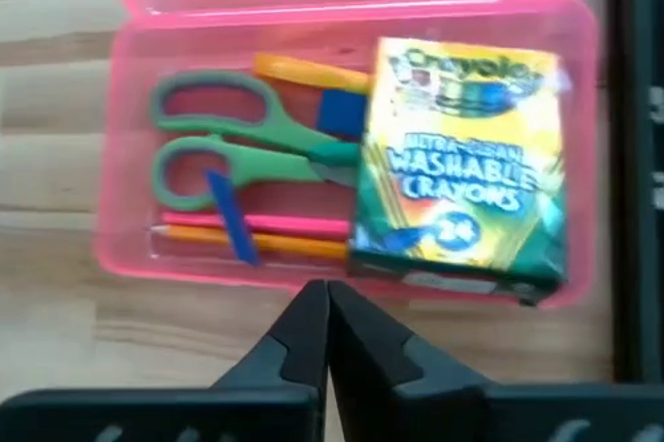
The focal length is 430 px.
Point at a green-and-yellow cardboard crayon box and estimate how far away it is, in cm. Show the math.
Pixel: (460, 222)
Opposite edges: (363, 154), (563, 179)
Span in the image = sqrt((563 - 363)^2 + (179 - 154)^2) = 202 px
Real span: about 7.4 cm
Distance from the camera = focal length * real span / span in the image = 430 * 7.4 / 202 = 15.8 cm
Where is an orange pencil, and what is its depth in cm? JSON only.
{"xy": [306, 247], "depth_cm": 21.1}
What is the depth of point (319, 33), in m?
0.22
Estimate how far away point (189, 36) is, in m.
0.24
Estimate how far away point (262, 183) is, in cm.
22.0
